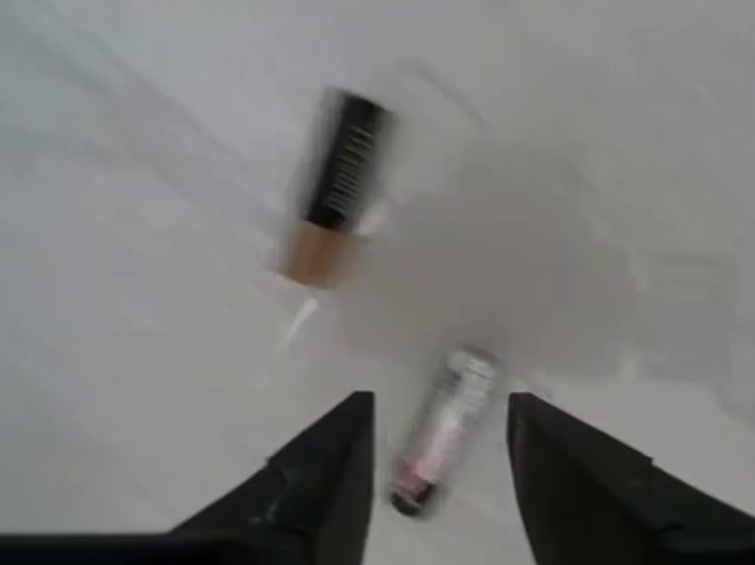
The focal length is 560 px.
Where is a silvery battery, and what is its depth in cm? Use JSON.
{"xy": [458, 405], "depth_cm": 15.5}
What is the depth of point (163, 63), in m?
0.15
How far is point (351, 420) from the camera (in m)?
0.09
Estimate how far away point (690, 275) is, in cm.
13.5
